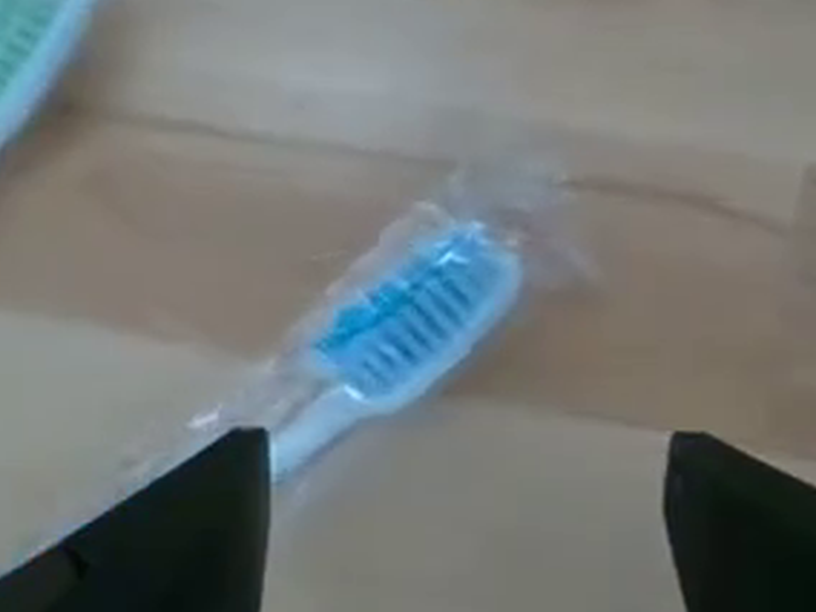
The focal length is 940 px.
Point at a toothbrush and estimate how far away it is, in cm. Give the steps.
Location: (395, 343)
Edges: (345, 308), (417, 394)
Size in pixels = sqrt((417 - 345)^2 + (394 - 308)^2) = 112 px
True size: about 1.7 cm
Depth = focal length * true size / size in pixels = 940 * 1.7 / 112 = 14.3 cm
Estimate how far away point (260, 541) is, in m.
0.099
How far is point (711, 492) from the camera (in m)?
0.090
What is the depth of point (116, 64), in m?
0.150
